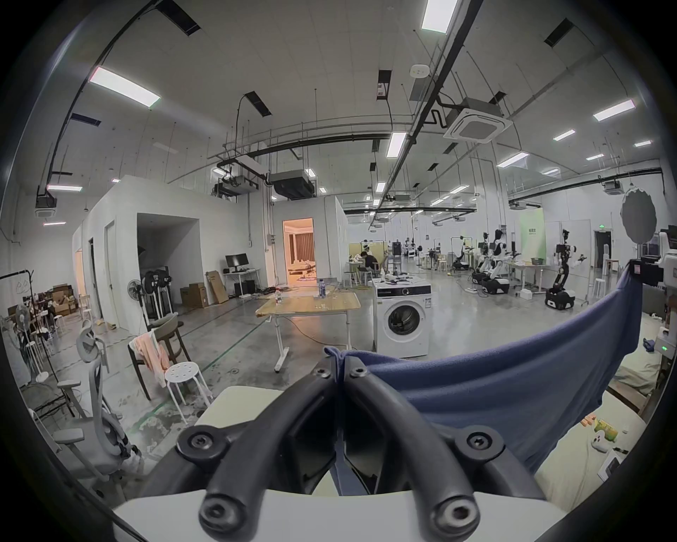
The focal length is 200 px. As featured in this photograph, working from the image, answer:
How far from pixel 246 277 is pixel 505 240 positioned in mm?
8943

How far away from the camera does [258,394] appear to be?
2.758ft

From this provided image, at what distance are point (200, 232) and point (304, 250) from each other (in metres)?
3.722

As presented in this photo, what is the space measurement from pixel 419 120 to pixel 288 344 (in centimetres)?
451.1

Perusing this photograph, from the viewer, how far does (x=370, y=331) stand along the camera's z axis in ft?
9.604

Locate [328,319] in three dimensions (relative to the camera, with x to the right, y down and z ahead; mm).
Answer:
(-200, 883, 3561)

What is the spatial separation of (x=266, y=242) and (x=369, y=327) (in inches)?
191.67

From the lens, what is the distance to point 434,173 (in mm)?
7688

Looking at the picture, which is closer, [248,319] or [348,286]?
[248,319]

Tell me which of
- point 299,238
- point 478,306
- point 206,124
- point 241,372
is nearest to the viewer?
point 241,372

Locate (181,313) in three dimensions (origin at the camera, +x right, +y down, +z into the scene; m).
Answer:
(-3.981, 1.057, 3.957)

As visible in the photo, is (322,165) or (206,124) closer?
(206,124)

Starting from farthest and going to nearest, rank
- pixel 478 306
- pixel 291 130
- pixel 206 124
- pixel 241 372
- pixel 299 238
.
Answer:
pixel 299 238 > pixel 291 130 > pixel 206 124 > pixel 478 306 > pixel 241 372

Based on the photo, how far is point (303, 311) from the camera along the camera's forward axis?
1.795 meters

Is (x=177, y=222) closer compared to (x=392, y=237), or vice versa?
(x=177, y=222)

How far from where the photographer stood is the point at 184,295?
441.6 centimetres

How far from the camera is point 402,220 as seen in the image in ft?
25.258

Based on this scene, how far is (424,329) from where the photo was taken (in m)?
1.991

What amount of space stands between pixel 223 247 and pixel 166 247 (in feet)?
6.198

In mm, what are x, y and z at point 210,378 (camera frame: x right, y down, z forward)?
(-1402, 1166, 1687)

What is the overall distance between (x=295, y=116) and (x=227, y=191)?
3084mm

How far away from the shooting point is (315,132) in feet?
17.796

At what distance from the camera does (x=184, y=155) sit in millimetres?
5012
